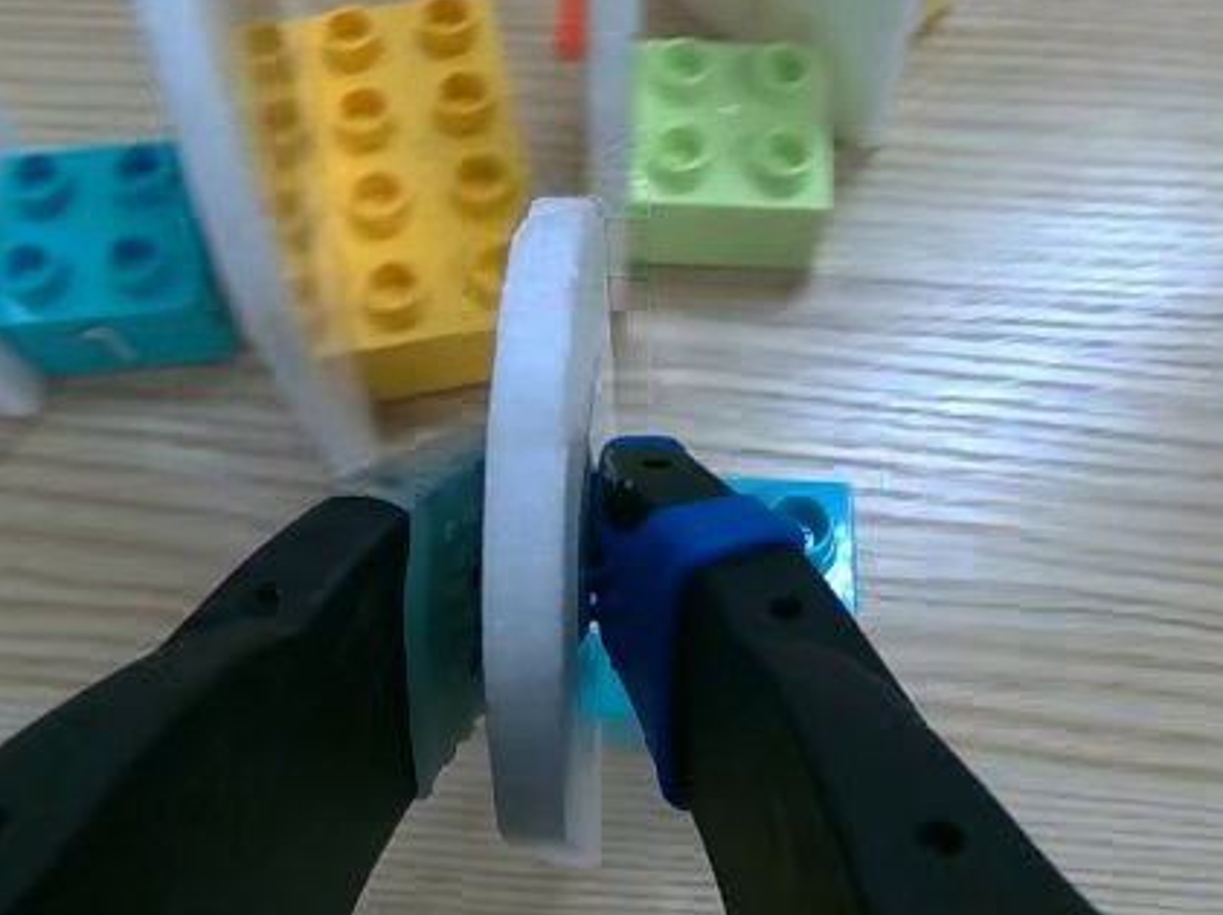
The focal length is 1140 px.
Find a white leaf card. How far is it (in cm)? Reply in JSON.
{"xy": [553, 352], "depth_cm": 9.5}
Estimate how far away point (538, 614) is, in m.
0.091
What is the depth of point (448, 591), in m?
0.107
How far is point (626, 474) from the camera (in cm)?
11.0
